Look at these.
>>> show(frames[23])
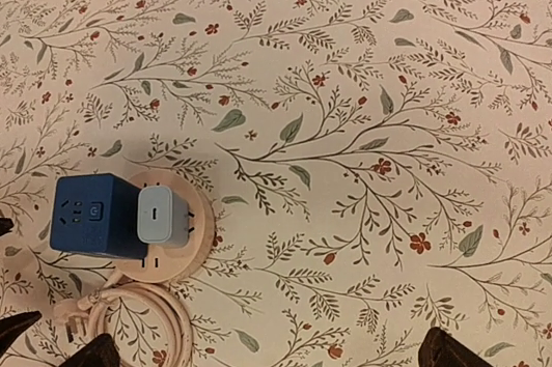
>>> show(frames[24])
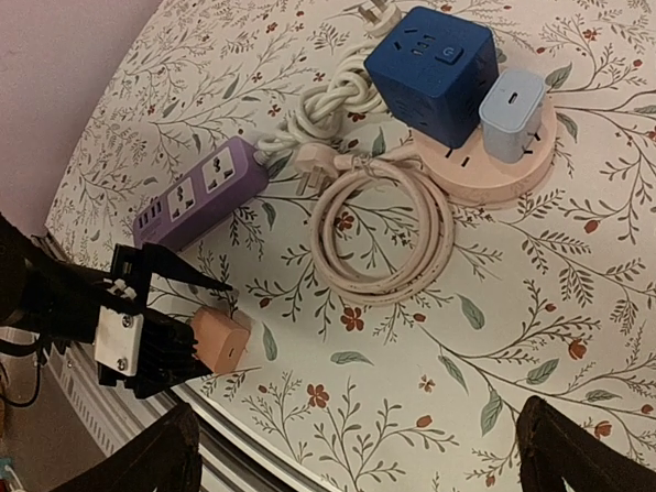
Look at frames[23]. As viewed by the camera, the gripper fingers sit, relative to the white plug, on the right.
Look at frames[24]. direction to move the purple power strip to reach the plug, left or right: right
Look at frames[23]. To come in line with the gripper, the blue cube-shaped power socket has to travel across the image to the right.
